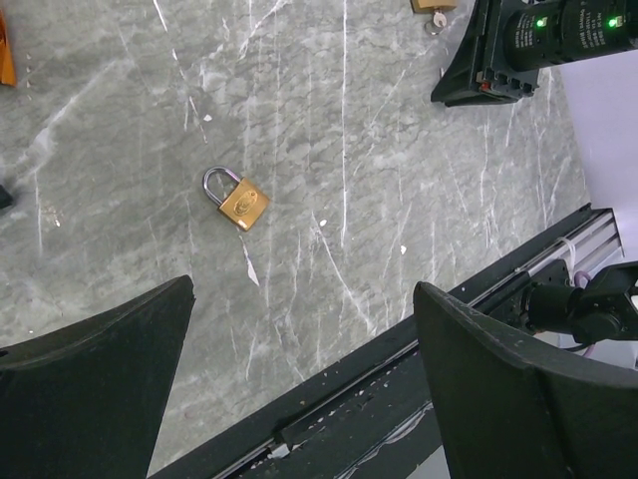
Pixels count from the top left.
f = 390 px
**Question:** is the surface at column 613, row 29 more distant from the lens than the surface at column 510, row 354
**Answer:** Yes.

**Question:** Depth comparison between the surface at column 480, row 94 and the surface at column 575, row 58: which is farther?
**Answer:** The surface at column 480, row 94.

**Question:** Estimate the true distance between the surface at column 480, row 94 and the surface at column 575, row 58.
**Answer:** 9.4 centimeters.

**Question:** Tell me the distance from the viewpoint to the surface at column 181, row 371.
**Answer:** 31.5 centimeters.

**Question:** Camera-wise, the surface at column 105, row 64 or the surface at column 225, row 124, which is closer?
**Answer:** The surface at column 105, row 64.

